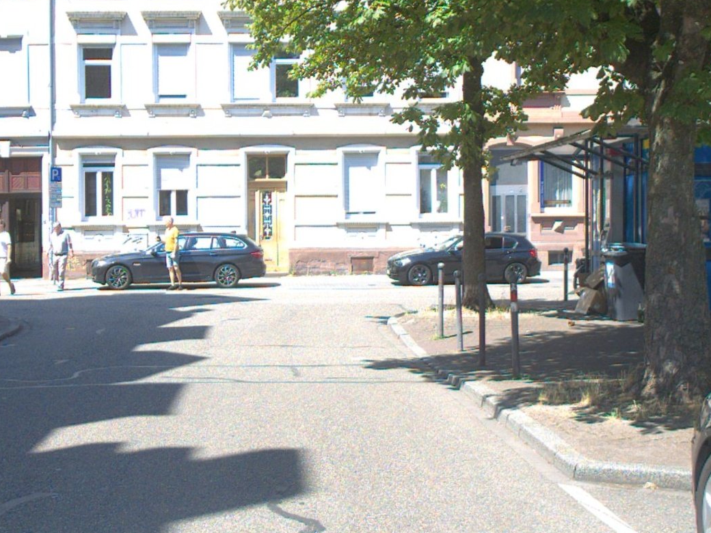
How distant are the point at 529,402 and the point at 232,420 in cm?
256

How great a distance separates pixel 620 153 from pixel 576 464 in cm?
1124

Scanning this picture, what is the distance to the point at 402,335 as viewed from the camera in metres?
16.3

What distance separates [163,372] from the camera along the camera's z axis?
12344 millimetres

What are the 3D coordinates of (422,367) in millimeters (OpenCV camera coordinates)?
(779, 1129, 13001)

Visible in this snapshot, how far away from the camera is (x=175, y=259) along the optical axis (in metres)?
29.6

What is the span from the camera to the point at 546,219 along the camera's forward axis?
35870 mm

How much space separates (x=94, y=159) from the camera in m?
34.7

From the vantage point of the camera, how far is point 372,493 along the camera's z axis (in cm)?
689

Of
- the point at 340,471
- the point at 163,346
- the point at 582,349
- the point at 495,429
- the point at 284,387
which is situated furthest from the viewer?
the point at 163,346

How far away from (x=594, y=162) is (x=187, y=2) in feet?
61.1

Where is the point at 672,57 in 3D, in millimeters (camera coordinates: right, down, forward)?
(2580, -1625, 9169)

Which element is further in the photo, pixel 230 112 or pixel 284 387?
pixel 230 112

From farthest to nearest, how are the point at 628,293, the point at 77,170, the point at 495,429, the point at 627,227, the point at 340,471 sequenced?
the point at 77,170
the point at 627,227
the point at 628,293
the point at 495,429
the point at 340,471

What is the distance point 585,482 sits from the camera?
7.35 m

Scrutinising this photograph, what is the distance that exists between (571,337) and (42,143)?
23.6 meters

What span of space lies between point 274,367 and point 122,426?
4080 millimetres

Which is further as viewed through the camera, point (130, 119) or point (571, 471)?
point (130, 119)

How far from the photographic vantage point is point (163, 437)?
8474mm

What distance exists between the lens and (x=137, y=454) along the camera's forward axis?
25.8 feet

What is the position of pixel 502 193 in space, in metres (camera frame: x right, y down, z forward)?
(4.73, -2.24, 35.91)

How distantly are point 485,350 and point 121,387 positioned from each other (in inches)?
194

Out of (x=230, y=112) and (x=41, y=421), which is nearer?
(x=41, y=421)
